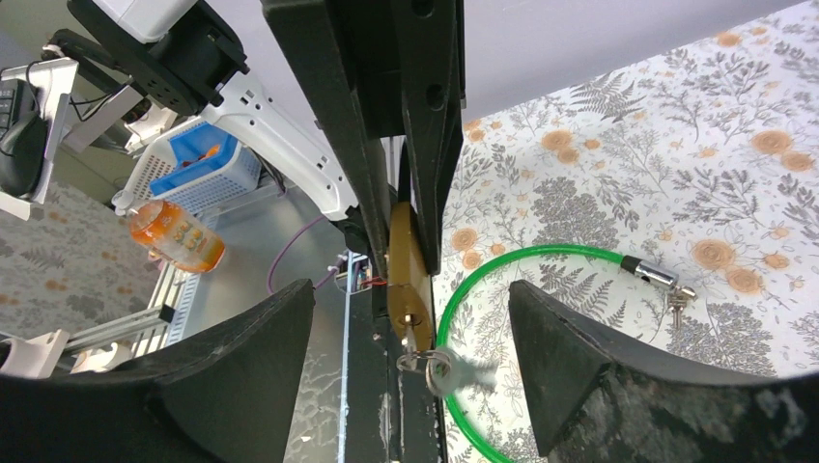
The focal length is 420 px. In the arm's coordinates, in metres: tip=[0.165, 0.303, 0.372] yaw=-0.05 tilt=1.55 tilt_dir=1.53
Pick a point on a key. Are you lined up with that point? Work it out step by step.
Key: pixel (470, 373)
Spot straight below the gripper: below the image
Error right in the image ≈ -0.076 m
Error up in the image ≈ 0.105 m
Image right, in the arm's axes = (cos(yaw), sin(yaw)) = (cos(-0.05), sin(-0.05)) = (0.999, -0.050)
Image up, in the arm's axes = (-sin(yaw), cos(yaw)) = (0.050, 0.999)
Move = error right × image right + error up × image up = -0.076 × (0.999, -0.050) + 0.105 × (0.050, 0.999) = (-0.071, 0.109) m
New position = tip + move = (0.165, 0.303) + (-0.071, 0.109) = (0.094, 0.412) m
Distance to move = √((-0.071)² + 0.109²) = 0.130 m
Lined up (within 0.02 m)? 0.130 ≥ 0.02, so no
